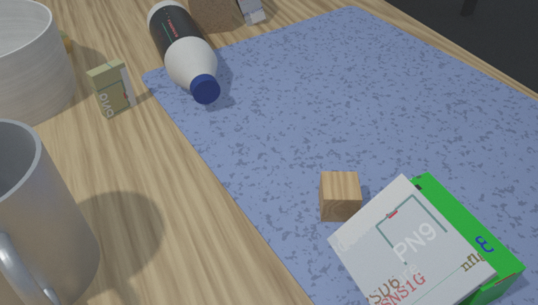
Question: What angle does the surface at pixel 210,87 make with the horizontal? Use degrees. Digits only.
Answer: 90

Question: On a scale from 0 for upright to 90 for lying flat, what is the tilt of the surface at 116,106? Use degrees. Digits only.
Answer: 0

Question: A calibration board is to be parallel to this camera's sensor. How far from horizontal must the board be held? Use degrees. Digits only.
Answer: 46

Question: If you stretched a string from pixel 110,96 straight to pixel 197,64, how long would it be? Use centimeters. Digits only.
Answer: 9.8

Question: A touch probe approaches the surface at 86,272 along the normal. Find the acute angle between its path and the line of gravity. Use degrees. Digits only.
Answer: 90

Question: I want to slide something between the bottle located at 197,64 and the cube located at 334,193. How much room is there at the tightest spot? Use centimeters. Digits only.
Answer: 15.2

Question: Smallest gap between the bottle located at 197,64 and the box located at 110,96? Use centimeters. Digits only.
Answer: 4.2

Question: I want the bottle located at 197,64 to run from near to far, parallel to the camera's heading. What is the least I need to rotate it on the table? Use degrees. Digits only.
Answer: 23

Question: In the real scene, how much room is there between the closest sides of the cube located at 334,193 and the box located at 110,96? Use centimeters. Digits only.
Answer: 23.5

